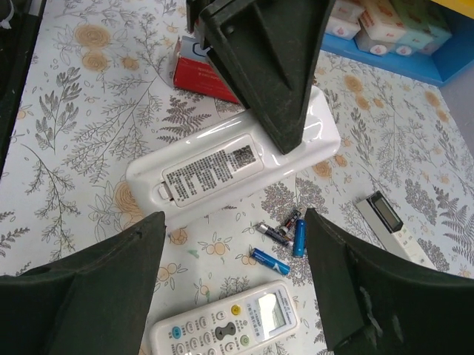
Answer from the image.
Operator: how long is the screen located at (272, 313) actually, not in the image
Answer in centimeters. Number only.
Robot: 3.0
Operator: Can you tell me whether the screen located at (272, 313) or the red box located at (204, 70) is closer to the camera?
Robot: screen
